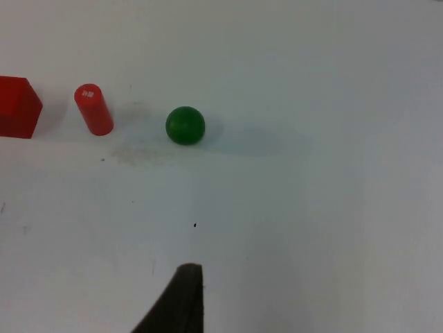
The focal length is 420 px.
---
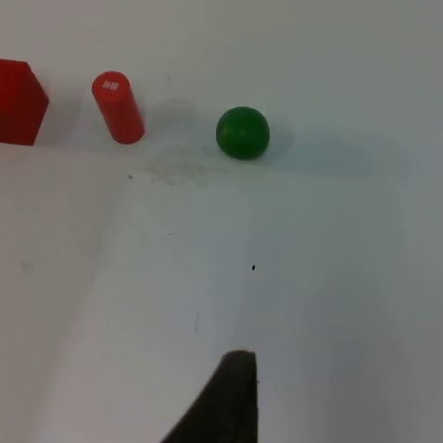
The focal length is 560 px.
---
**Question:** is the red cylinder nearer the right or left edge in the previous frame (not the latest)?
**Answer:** Left

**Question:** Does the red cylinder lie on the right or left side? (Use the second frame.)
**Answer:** Left

